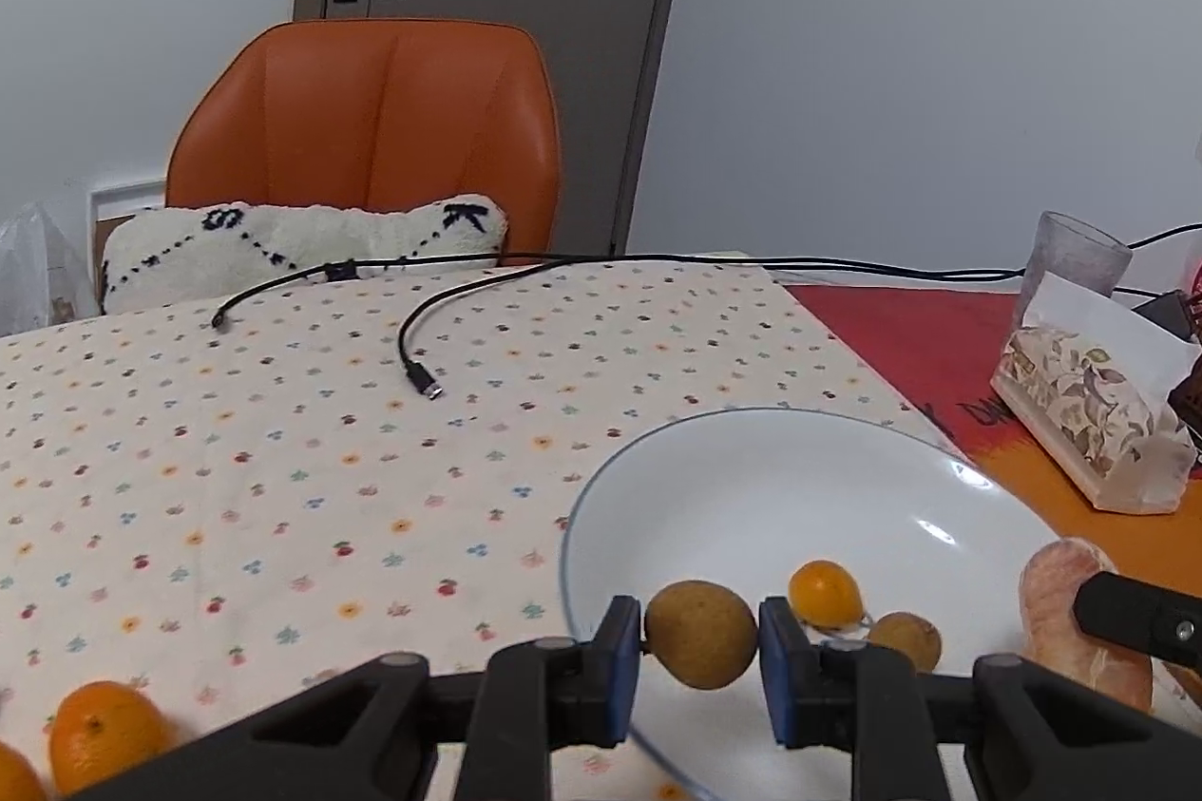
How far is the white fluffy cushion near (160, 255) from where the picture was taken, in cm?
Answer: Around 54.7 centimeters.
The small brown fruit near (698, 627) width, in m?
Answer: Looks like 0.026 meters.
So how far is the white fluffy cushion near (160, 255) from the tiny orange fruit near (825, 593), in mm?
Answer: Straight line: 718 millimeters.
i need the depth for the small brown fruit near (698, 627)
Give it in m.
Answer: The depth is 0.149 meters.
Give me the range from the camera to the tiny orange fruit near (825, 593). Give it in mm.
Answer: Close to 242 millimeters.
